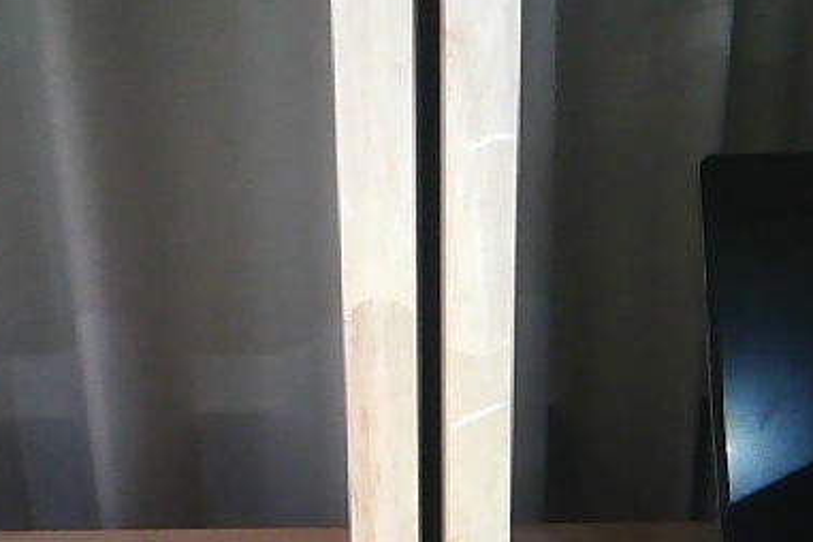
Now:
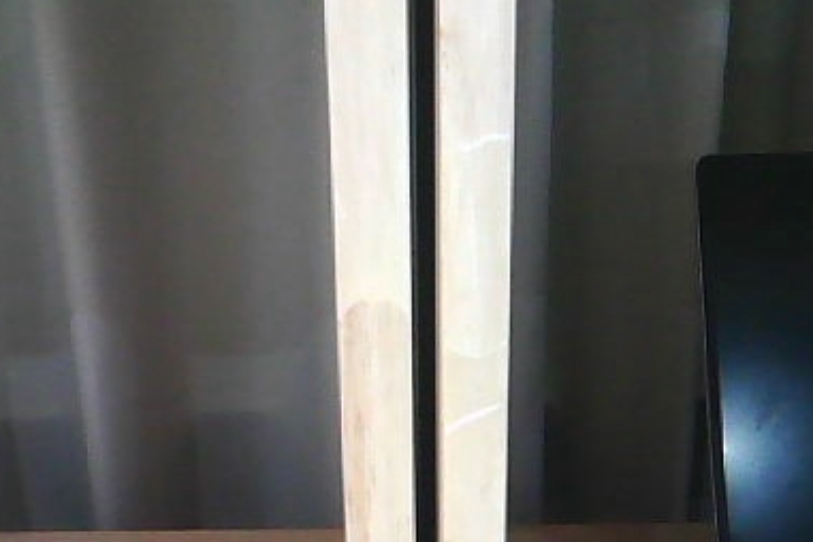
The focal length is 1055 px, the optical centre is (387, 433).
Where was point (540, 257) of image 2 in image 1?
[544, 256]
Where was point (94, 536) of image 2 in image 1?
[99, 535]
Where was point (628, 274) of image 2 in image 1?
[631, 273]
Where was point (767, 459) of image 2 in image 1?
[769, 458]
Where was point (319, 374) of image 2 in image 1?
[322, 373]
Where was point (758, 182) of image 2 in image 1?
[761, 182]
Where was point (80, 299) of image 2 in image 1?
[84, 299]
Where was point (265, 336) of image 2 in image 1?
[269, 335]
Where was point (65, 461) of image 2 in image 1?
[69, 460]
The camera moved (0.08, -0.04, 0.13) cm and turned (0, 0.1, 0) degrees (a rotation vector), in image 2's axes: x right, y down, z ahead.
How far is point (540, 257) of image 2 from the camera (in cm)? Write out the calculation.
In image 1: (544, 256)
Lens distortion: small
With the camera's turn undone = (544, 256) rotated by (0, -0.1, 0) degrees = (542, 256)
Parallax in x = 542 − 540 = 2 px, too small to triangulate
Depth by eye ≈ 61.2 cm
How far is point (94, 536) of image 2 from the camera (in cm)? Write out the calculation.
In image 1: (99, 535)
Lens distortion: small
With the camera's turn undone = (99, 535) rotated by (0, -0.1, 0) degrees = (97, 535)
Parallax in x = 97 − 94 = 3 px, too small to triangulate
Depth by eye ≈ 63.0 cm
